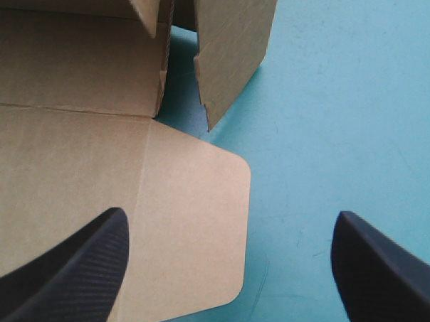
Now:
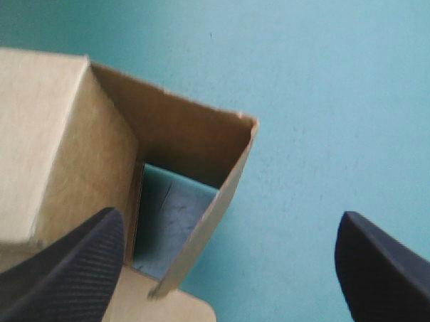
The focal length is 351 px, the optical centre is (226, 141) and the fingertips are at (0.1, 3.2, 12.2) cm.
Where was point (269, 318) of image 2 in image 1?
[305, 171]
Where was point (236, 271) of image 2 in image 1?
[270, 128]
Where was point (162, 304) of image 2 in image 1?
[195, 156]
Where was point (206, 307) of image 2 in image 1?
[240, 160]
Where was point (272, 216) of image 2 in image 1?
[306, 79]
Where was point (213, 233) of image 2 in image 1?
[246, 94]
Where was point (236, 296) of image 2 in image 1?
[270, 150]
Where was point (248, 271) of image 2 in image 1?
[282, 128]
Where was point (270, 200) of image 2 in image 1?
[304, 63]
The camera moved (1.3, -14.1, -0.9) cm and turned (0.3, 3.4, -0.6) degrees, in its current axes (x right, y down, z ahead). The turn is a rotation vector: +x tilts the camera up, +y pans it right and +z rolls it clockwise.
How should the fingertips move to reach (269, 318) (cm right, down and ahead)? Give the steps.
Match in image 1: (305, 171)
Lens distortion: small
With the camera's turn undone = (305, 171) rotated by (-0.3, -3.4, 0.6) degrees = (283, 173)
Parallax in y = 173 - 318 = -145 px
Pixels from centre = 173 - 141 = 32 px
Depth = (focal length · move down - pixels from centre · move ahead) / parallax = (351 · (-14.1) - 32 · (-0.9)) / (-145) = (-4949.1 - (-28.8)) / (-145) = -4920.3 / (-145) = 33.9 cm
Right of the camera = (x - centre x) · depth / focal length = (269 - 226) · 33.9 / 351 = 4.2 cm
Down from the camera = (y - centre y) · depth / focal length = (318 - 141) · 33.9 / 351 = 17.1 cm
From the fingertips = (right, down, depth) - fingertips = (4.2, 17.1, 33.9) - (0.1, 3.2, 12.2) = (4.1, 13.9, 21.7) cm
Would closing now pinch that exact spot? no
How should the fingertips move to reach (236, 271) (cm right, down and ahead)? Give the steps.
Match in image 1: (270, 128)
Lens distortion: small
With the camera's turn undone = (270, 128) rotated by (-0.3, -3.4, 0.6) degrees = (249, 130)
Parallax in y = 130 - 271 = -141 px
Pixels from centre = 130 - 141 = -11 px
Depth = (focal length · move down - pixels from centre · move ahead) / parallax = (351 · (-14.1) - (-11) · (-0.9)) / (-141) = (-4949.1 - 9.9) / (-141) = -4959 / (-141) = 35.2 cm
Right of the camera = (x - centre x) · depth / focal length = (236 - 226) · 35.2 / 351 = 1.0 cm
Down from the camera = (y - centre y) · depth / focal length = (271 - 141) · 35.2 / 351 = 13.0 cm
From the fingertips = (right, down, depth) - fingertips = (1.0, 13.0, 35.2) - (0.1, 3.2, 12.2) = (0.9, 9.8, 23.0) cm
Would closing now pinch that exact spot? no
